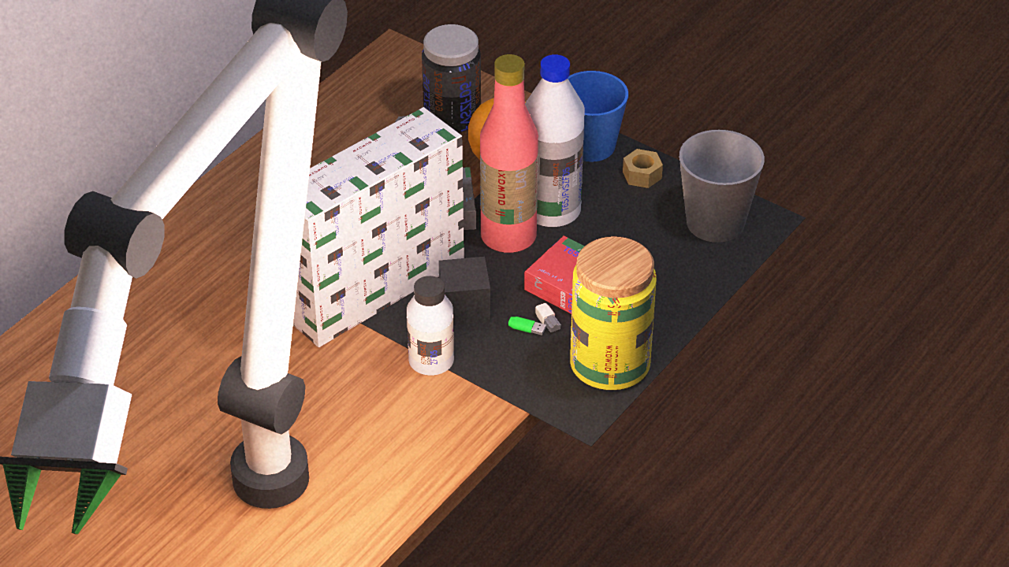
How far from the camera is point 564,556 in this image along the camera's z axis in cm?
290.7

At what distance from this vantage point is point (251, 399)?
1944 millimetres

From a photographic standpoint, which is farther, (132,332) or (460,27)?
(460,27)

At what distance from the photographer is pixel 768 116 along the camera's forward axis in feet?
11.761

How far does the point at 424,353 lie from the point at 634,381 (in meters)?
0.211

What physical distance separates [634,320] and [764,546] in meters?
0.934

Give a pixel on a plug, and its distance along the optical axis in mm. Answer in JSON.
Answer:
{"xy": [547, 317], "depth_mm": 2200}

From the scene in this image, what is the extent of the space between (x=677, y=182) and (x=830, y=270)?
999 millimetres

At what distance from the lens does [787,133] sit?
139.85 inches

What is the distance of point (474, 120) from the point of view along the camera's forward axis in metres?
2.349

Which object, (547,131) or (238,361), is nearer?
(238,361)

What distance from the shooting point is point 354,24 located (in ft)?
12.356

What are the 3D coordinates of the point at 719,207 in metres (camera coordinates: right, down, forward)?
(0.226, -0.080, 2.254)

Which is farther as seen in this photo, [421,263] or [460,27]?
[460,27]

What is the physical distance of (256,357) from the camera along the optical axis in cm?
192.9

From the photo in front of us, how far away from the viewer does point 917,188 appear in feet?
11.329

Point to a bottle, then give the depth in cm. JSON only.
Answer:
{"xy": [557, 143], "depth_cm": 223.5}

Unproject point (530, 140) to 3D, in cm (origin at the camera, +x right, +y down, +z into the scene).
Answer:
(2.7, -14.7, 219.7)

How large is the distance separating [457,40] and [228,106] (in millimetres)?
648
